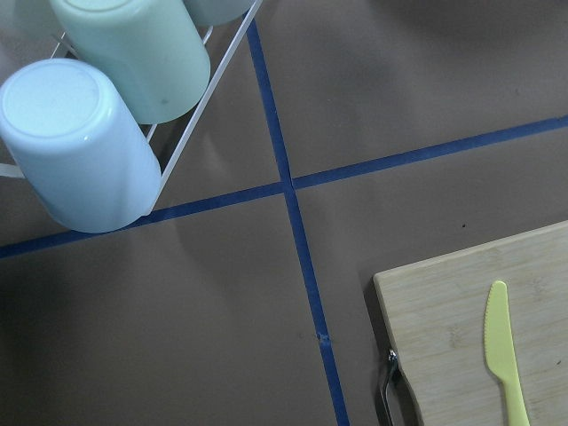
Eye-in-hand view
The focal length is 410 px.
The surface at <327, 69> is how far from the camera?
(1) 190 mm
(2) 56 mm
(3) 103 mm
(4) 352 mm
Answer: (4)
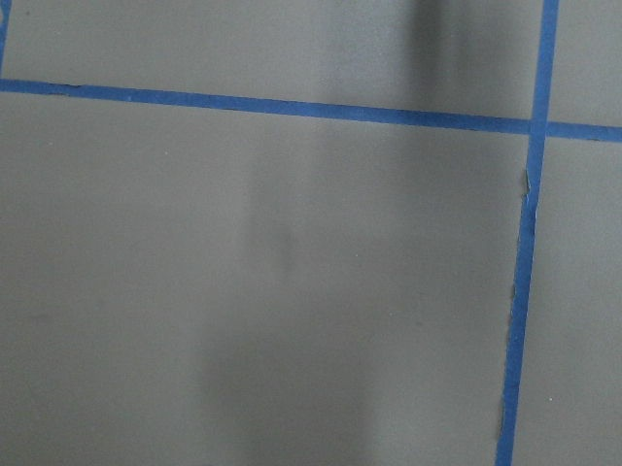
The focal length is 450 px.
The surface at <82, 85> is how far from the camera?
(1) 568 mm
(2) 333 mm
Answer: (2)
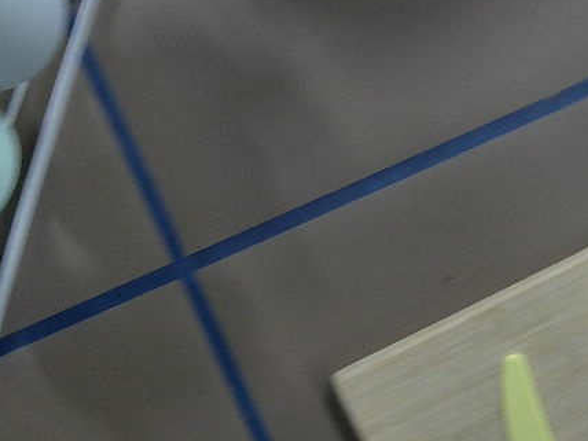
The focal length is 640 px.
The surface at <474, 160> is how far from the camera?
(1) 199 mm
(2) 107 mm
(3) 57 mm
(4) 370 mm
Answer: (4)
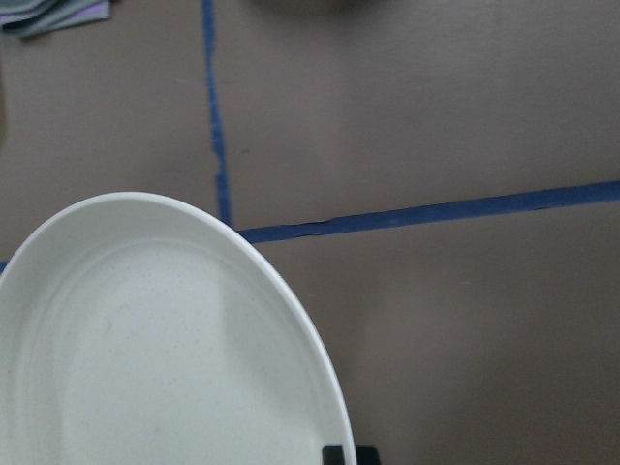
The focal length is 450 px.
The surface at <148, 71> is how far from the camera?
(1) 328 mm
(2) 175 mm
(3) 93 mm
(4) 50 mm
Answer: (1)
